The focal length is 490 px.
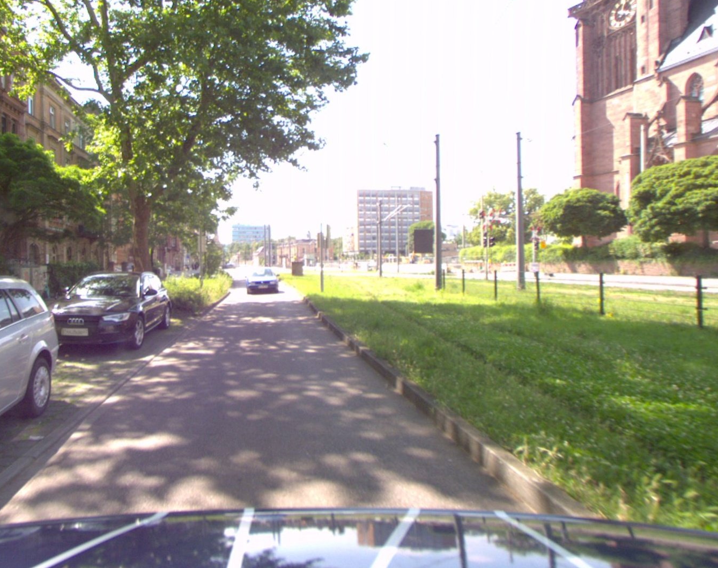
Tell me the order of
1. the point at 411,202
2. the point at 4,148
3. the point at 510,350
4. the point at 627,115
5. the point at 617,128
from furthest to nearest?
1. the point at 617,128
2. the point at 627,115
3. the point at 411,202
4. the point at 4,148
5. the point at 510,350

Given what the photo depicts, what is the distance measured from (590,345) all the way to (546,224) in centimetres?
4207

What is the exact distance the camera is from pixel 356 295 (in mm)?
22024

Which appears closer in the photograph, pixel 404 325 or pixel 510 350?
pixel 510 350

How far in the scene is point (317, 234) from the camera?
74.6ft

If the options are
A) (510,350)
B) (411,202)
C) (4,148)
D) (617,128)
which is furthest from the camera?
(617,128)

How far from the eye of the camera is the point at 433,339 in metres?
9.66

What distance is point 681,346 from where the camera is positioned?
32.6ft

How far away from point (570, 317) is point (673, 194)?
92.0 feet

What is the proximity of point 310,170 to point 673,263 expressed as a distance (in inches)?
1315

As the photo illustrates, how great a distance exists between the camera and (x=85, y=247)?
1618 inches

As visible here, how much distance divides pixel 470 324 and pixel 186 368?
7164mm

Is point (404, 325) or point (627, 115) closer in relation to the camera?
point (404, 325)

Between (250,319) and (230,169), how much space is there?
9.28 metres

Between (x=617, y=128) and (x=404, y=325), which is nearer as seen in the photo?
(x=404, y=325)

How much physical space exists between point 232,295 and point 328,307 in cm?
1156

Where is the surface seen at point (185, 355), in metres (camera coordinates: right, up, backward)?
(-3.39, -1.39, -8.95)

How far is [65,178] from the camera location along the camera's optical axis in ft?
58.3

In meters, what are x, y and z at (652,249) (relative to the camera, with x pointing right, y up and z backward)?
(20.76, 2.64, -42.13)

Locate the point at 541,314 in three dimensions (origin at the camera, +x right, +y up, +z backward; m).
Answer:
(4.33, -0.73, -13.78)

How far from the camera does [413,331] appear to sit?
34.4ft

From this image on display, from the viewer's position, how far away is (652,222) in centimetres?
3774

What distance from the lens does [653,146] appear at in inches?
2169
